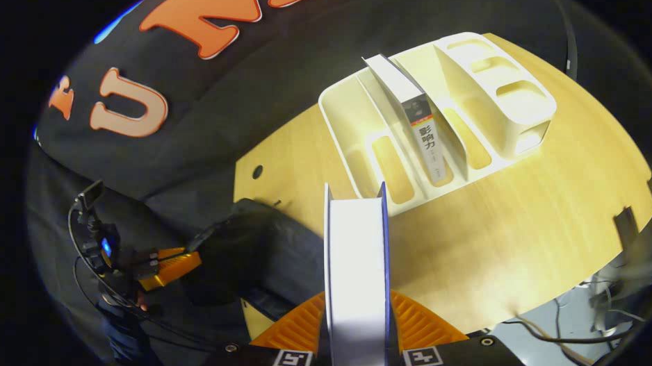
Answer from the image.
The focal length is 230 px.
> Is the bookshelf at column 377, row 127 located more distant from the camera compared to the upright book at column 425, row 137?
Yes.
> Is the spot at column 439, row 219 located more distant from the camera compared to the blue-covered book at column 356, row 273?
Yes.
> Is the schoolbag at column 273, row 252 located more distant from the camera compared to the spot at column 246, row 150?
No.
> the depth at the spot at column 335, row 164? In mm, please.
Approximately 556 mm.
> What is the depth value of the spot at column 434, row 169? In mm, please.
Roughly 342 mm from the viewpoint.
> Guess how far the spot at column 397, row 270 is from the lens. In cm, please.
Roughly 36.3 cm.
